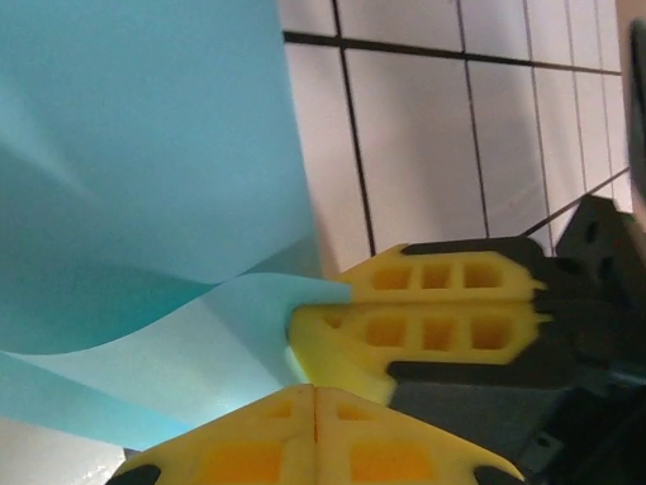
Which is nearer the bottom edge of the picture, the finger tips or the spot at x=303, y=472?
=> the spot at x=303, y=472
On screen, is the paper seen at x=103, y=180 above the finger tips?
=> yes
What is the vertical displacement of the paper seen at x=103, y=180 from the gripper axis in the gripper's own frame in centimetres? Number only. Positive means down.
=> -3.4
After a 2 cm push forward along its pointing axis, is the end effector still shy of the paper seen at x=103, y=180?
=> yes
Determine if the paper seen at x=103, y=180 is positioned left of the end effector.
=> yes
